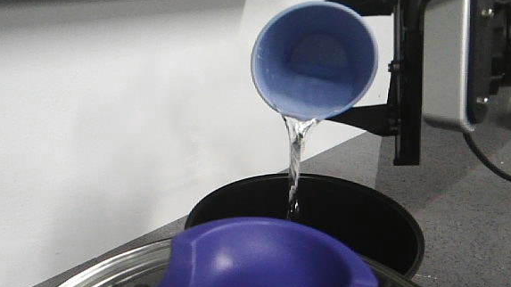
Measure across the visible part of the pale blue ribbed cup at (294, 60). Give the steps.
Physical size ≈ 8.9 cm
Opposite edges: (251, 60), (376, 60)
Apparent size = 376 − 251 = 125 px
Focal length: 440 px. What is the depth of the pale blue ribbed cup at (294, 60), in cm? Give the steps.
Depth = focal length × physical size ÷ apparent size = 440 × 8.9 ÷ 125 = 31.3 cm
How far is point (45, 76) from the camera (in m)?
0.405
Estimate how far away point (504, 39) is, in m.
0.246
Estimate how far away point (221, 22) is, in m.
0.518
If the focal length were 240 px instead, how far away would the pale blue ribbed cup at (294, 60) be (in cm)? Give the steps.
Depth = focal length × physical size ÷ apparent size = 240 × 8.9 ÷ 125 = 17.1 cm
